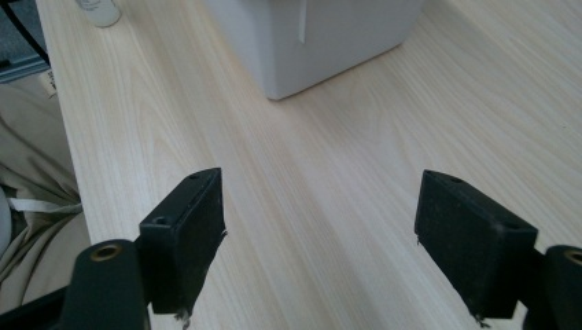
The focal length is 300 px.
measured distance pixel (35, 135) to pixel (380, 275) (millimeters)	416
pixel (493, 222) distance to camera (millimeters)	68
pixel (394, 277) camera depth (millimeters)	209
range to pixel (35, 135) (millimeters)	357
camera range to pixel (380, 275) (millimeters)	209
measured distance pixel (394, 277) to pixel (389, 81) (millimeters)	172
lens-to-pixel (389, 81) distance (millimeters)	278
pixel (114, 184) observed depth (millimeters)	238
